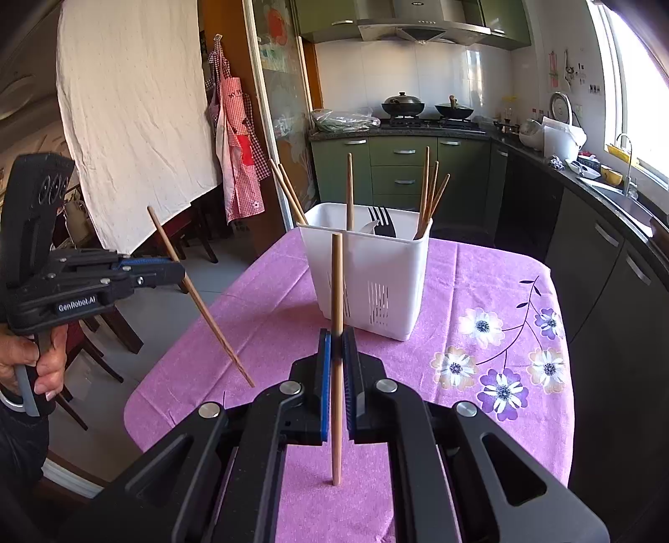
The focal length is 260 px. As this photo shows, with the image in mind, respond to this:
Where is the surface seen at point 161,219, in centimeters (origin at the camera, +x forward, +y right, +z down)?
(87.3, -70.4, -23.1)

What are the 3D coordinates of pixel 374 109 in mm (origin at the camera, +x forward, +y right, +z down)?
(1800, 353, -1383)

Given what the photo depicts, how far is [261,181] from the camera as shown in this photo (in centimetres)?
126.9

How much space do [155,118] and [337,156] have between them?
1233 millimetres

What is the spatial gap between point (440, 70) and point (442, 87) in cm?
16.4

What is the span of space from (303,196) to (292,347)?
1.450 meters

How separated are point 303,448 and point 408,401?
224 mm

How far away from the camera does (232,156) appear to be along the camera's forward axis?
3.718 ft

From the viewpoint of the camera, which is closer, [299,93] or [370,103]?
[299,93]

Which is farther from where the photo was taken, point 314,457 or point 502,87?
point 502,87

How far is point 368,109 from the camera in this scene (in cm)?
181.0

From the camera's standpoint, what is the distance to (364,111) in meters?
1.827

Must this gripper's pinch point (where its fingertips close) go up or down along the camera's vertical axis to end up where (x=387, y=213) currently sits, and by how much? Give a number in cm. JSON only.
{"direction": "up", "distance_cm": 10.7}

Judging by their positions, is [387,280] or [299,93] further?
[299,93]

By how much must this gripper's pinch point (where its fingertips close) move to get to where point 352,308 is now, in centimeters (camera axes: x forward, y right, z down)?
(19.9, 2.5, 0.5)

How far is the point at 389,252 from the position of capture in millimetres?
243

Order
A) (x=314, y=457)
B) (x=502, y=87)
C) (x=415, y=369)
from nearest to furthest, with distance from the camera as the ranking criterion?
(x=314, y=457)
(x=415, y=369)
(x=502, y=87)

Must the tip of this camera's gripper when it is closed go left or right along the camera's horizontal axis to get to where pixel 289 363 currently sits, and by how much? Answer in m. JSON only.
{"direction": "left", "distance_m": 0.058}

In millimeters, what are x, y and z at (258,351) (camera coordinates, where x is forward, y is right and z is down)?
(343, -104, 108)

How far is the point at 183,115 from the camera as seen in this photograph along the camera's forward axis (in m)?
0.874

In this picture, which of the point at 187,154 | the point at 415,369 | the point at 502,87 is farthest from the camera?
the point at 502,87

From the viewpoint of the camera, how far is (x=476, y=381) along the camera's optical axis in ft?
0.840

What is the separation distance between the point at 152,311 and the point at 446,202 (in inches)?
91.76

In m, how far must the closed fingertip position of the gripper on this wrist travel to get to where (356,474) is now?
0.177

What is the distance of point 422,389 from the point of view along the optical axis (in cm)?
26.4

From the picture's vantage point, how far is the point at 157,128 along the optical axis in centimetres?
74.7

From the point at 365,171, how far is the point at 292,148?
558 millimetres
